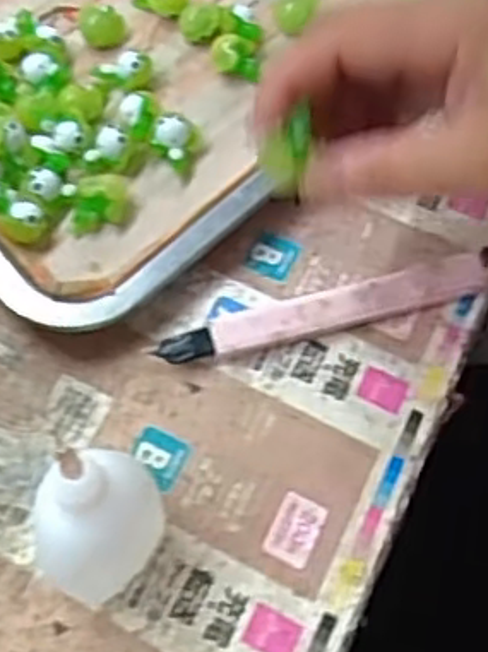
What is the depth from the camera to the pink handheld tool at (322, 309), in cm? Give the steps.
Opposite edges: (151, 354), (487, 269)
Real span parallel to the image plane ≈ 13.7 cm
Span in pixels = √((487 - 151)² + (354 - 269)²) = 347 px
Focal length ≈ 960 px
Distance from the camera = focal length · real span / span in pixels = 960 · 13.7 / 347 = 37.9 cm
